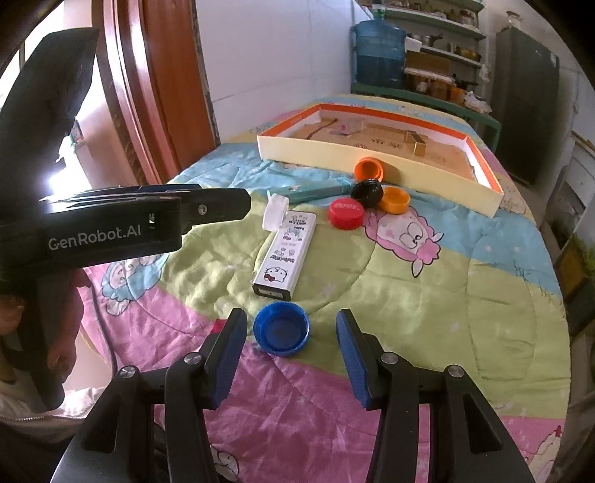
So how far away from us is the blue bottle cap @ (280,328) in this picture? A rough figure will do.
Answer:
12 centimeters
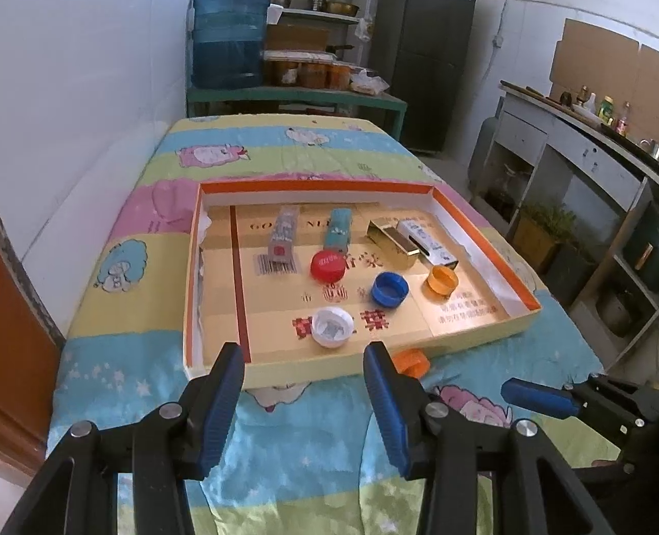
So how far away from us is the white wall @ (69,90) in this picture? A rough figure will do.
Answer:
17 centimeters
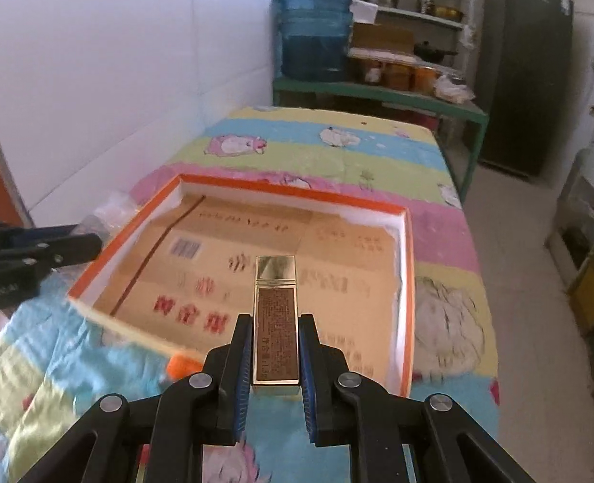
So how far away from us is the brown label @ (275,326) in this picture? A rough figure will do.
Answer:
11 centimeters
